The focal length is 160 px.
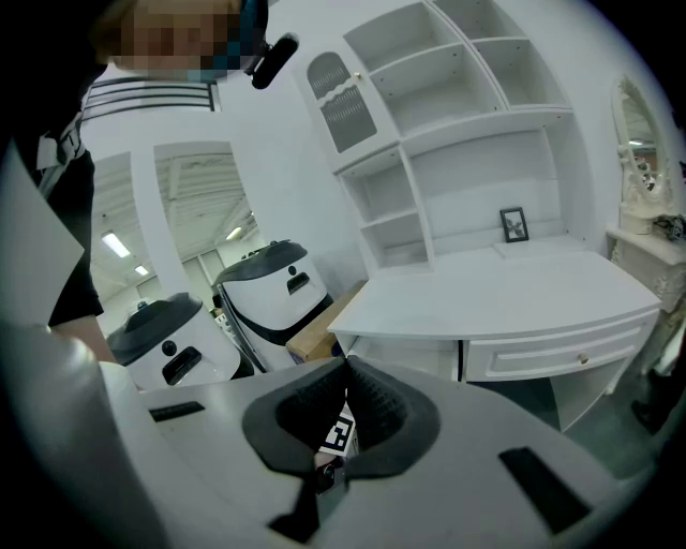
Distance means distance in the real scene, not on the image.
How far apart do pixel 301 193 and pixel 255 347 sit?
1121mm

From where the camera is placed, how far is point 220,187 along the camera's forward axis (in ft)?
7.391

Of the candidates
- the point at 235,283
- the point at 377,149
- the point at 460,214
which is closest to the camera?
the point at 377,149

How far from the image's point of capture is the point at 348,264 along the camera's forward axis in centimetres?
116.7

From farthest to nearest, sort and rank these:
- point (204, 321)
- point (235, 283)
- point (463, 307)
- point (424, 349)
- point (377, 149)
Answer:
point (235, 283), point (204, 321), point (377, 149), point (424, 349), point (463, 307)

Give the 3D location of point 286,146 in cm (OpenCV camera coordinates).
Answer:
(-42.8, -98.7, 98.7)

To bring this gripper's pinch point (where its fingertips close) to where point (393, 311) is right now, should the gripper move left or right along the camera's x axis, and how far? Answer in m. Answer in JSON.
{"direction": "right", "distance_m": 0.164}

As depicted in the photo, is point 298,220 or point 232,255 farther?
point 232,255

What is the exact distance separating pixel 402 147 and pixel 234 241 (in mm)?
5826

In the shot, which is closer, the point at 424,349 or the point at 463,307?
the point at 463,307

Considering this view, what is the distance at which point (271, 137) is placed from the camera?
1.010m

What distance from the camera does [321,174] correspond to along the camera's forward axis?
0.968 meters

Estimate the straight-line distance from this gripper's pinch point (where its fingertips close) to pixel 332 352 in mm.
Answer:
616

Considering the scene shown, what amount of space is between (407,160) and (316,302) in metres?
0.901

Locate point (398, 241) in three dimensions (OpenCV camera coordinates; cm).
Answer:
(31.7, -20.5, 89.9)

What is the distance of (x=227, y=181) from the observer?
228.3cm

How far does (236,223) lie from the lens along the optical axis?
4.117 metres

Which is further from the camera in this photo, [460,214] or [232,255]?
[232,255]

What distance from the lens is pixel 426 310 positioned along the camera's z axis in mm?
432

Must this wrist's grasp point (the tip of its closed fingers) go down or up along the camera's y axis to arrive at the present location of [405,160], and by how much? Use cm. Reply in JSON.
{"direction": "up", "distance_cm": 49.1}

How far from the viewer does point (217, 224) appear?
3837 mm

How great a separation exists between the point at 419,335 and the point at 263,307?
0.741 m

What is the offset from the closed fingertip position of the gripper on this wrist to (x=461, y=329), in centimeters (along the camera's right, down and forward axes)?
(28.0, 6.9, 21.0)

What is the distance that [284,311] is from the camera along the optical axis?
2.717 feet

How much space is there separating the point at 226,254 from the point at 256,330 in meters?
5.123

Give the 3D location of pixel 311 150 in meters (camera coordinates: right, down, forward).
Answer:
(-0.218, -0.857, 0.921)

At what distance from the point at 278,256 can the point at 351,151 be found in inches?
24.87
